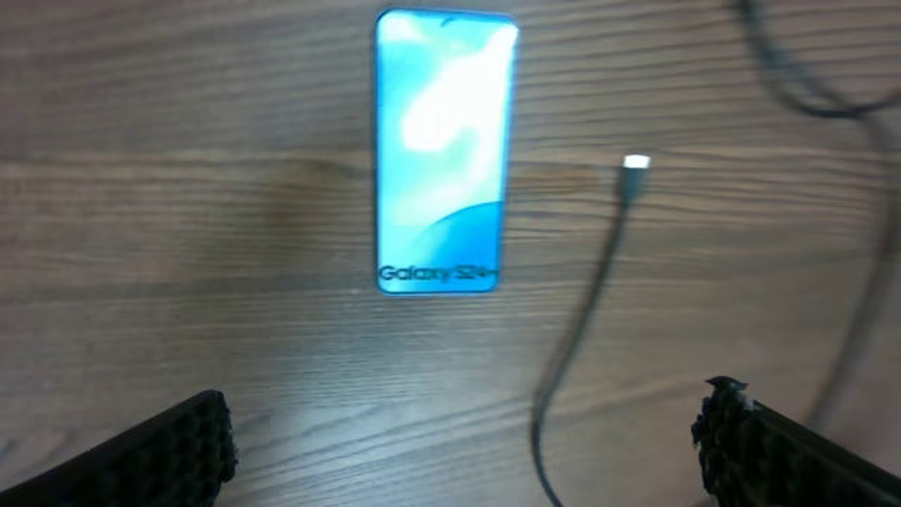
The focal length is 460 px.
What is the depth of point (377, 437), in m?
0.31
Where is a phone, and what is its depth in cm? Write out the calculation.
Position in the image: (445, 49)
Opposite edges: (376, 151), (507, 151)
Apparent span = 507 − 376 = 131 px
Actual span ≈ 7.4 cm
Distance = focal length × actual span / apparent span = 460 × 7.4 / 131 = 26.0 cm
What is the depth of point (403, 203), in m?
0.26
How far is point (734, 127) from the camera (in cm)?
29.2
